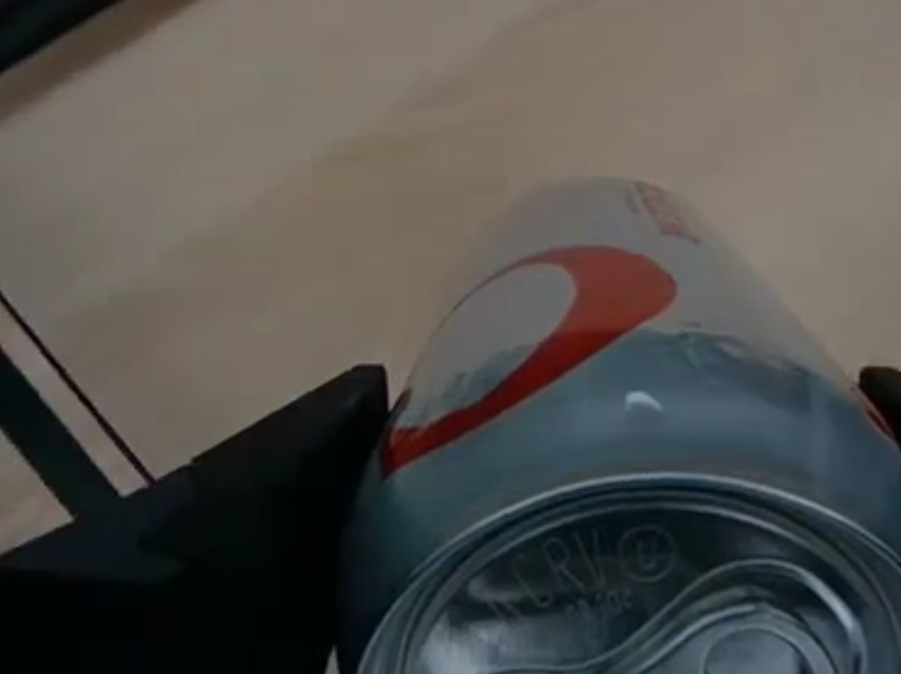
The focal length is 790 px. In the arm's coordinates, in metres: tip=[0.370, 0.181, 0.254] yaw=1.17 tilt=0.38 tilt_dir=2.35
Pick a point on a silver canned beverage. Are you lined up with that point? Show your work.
Silver canned beverage: pixel (640, 533)
Spot straight below the gripper: (625, 409)
Error right in the picture ~ -0.008 m
Error up in the picture ~ -0.004 m
Picture right, in the arm's axes = (cos(yaw), sin(yaw)) = (cos(1.17), sin(1.17)) = (0.390, 0.921)
Picture up, in the arm's axes = (-sin(yaw), cos(yaw)) = (-0.921, 0.390)
Move = error right * picture right + error up * picture up = -0.008 * (0.390, 0.921) + (-0.004) * (-0.921, 0.390) = (0.001, -0.009) m
Goal = tip + move = (0.370, 0.181) + (0.001, -0.009) = (0.371, 0.172) m
Length of the move = sqrt(0.001**2 + (-0.009)**2) = 0.009 m
Lined up (within 0.02 m)? 0.009 < 0.02, so yes
